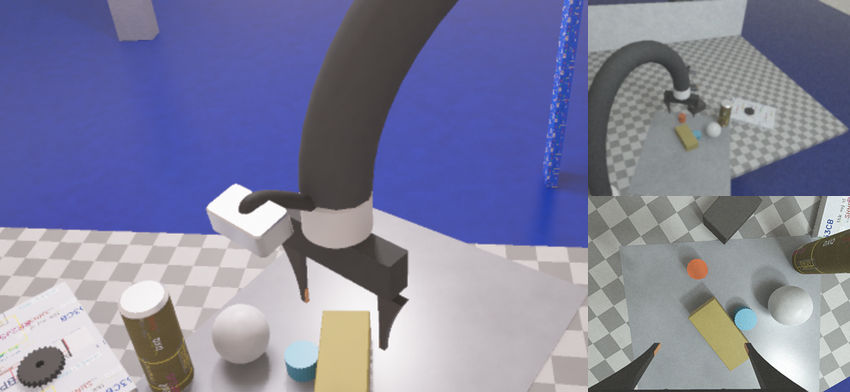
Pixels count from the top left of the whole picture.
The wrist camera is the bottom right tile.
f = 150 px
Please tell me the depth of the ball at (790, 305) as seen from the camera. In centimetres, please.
22.5
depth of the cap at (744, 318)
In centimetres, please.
26.5
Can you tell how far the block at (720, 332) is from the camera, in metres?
0.253
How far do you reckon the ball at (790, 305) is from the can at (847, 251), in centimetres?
9.2
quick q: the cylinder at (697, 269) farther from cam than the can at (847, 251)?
Yep.
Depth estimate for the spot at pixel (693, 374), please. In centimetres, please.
29.8
